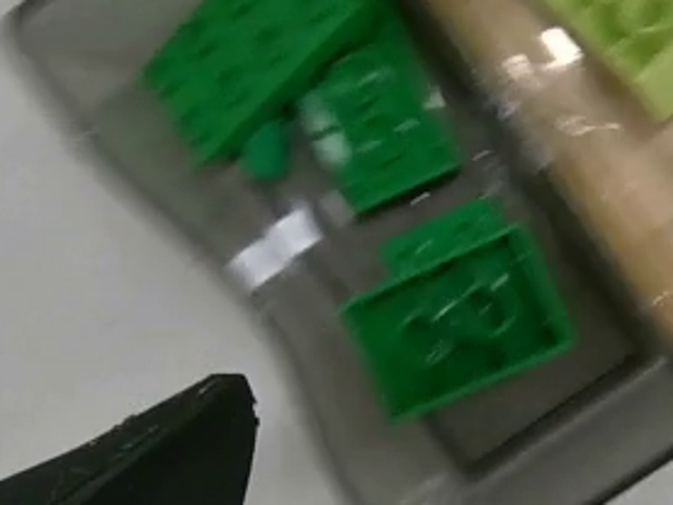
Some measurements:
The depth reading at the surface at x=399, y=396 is 8.9 in.
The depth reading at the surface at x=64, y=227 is 11.4 in.
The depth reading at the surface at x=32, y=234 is 11.5 in.
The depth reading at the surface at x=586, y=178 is 9.9 in.
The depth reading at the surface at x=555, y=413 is 10.2 in.
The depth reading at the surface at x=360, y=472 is 8.6 in.
